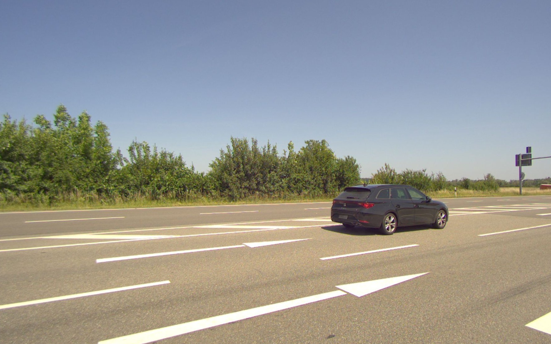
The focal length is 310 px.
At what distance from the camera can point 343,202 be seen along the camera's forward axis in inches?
325

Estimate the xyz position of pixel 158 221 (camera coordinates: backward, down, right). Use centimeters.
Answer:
(-1043, 163, -398)

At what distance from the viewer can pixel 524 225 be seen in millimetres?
10886

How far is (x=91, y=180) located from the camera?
18273mm

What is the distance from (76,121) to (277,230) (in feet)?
57.9

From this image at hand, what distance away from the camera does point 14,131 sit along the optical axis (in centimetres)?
1631

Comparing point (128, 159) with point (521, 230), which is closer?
point (521, 230)

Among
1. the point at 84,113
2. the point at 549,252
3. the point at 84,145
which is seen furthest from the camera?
the point at 84,113

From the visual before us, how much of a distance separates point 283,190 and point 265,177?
179 cm

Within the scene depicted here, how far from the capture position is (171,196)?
2080cm

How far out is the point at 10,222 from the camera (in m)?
9.66

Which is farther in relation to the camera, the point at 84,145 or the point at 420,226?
the point at 84,145

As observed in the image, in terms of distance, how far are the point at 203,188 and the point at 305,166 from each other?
370 inches

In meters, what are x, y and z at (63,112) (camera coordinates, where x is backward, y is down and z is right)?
(-19.85, -3.70, -13.69)

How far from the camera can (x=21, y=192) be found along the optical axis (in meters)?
15.9

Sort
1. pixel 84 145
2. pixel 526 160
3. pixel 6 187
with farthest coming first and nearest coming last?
1. pixel 526 160
2. pixel 84 145
3. pixel 6 187

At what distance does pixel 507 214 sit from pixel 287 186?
14.6 m

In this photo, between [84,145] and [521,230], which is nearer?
[521,230]

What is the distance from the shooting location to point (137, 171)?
19981 mm

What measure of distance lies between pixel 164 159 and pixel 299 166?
1084 cm

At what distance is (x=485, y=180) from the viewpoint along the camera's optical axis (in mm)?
47644

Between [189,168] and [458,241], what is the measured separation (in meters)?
18.4

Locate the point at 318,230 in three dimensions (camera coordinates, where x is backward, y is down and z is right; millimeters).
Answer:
(-8970, 1660, 1248)
